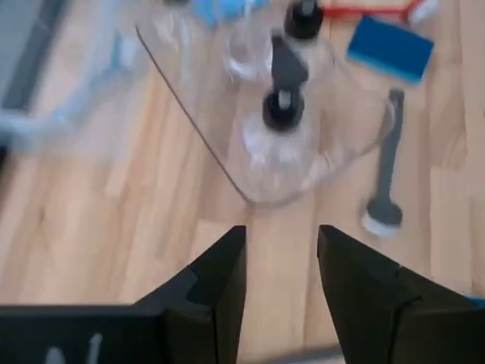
camera frame is x right, y down, z forward. where is the dark-blue sponge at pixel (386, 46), in inches?
(7.0, -7.4, 17.4)
